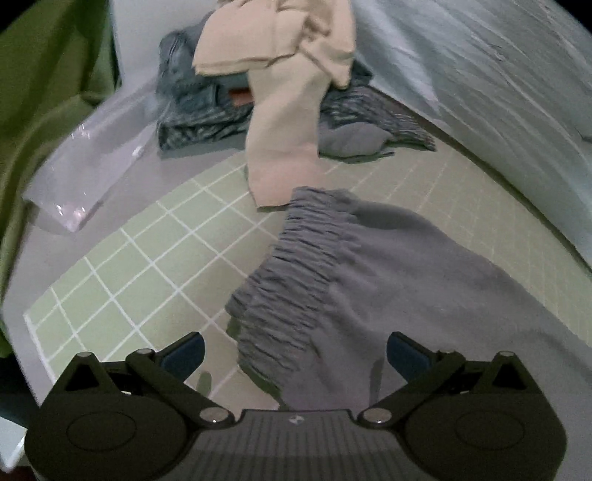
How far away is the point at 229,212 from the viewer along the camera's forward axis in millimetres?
254

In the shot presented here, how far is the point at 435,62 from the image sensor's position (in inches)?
13.73

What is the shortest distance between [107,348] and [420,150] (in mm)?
491

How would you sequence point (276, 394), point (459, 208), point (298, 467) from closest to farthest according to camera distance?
1. point (298, 467)
2. point (276, 394)
3. point (459, 208)

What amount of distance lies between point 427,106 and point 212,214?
1.483 ft

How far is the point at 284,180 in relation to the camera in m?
0.276

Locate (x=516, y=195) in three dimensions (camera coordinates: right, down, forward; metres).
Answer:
(0.433, -0.142, 0.406)

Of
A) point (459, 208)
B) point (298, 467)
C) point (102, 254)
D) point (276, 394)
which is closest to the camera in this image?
point (298, 467)

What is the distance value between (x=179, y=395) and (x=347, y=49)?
388mm

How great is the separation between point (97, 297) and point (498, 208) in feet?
1.771

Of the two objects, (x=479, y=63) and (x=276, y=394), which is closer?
(x=276, y=394)

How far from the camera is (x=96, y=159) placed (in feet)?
0.820

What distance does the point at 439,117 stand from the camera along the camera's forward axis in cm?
42.0

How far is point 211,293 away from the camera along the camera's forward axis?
8.11 inches

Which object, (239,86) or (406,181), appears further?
(406,181)

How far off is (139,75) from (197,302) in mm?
394

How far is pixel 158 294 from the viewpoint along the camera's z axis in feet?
0.646

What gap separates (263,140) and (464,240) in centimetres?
26.1

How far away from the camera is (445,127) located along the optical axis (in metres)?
0.426

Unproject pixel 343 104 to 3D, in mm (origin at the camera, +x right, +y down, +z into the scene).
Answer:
(58, -208, 306)

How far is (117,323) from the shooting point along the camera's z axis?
177mm

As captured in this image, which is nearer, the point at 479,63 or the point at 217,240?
the point at 217,240

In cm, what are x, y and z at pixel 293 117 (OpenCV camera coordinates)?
(-0.4, -16.4, 27.2)
